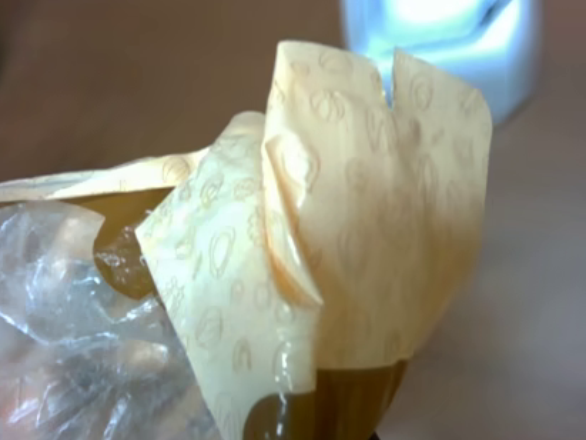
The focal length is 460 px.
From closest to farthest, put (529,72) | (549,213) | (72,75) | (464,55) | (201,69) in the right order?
(464,55)
(549,213)
(529,72)
(201,69)
(72,75)

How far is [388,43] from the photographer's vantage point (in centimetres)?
24.6

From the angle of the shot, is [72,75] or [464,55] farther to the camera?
[72,75]

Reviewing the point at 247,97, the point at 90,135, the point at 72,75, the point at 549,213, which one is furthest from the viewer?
the point at 72,75

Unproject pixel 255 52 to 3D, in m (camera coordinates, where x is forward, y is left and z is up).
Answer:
(0.367, 0.028, 0.131)

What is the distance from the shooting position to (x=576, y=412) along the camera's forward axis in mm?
224

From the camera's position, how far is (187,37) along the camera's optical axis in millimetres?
400

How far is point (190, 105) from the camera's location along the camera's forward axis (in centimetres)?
37.9

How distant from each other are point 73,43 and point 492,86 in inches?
15.58

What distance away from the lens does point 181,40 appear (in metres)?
0.40

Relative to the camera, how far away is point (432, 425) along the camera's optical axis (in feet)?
0.82

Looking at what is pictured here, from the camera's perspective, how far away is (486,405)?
241mm

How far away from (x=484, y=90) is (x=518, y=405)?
17.0cm

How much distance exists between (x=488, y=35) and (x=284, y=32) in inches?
7.00

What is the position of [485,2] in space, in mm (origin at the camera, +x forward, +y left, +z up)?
(227, -96, 109)

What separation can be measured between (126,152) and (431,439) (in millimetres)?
314

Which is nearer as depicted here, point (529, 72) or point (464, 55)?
point (464, 55)

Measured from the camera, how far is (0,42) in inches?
19.88

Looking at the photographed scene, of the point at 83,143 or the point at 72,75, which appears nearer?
the point at 83,143

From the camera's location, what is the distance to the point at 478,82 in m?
0.25

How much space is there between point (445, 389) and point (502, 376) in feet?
0.10

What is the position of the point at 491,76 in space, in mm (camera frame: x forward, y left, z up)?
(241, -106, 76)

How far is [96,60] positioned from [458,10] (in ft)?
1.11
